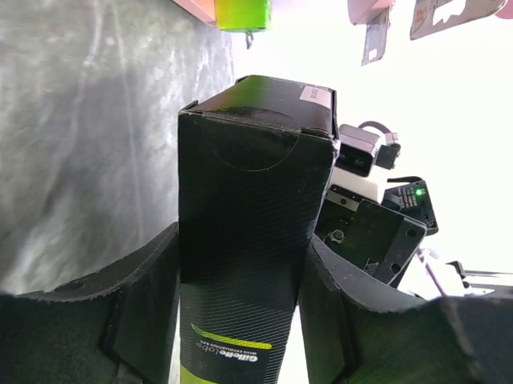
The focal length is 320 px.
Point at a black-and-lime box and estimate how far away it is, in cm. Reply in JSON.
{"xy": [259, 146], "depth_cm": 9.6}
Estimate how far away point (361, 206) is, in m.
0.292
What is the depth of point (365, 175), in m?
0.300
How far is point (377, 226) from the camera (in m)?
0.288
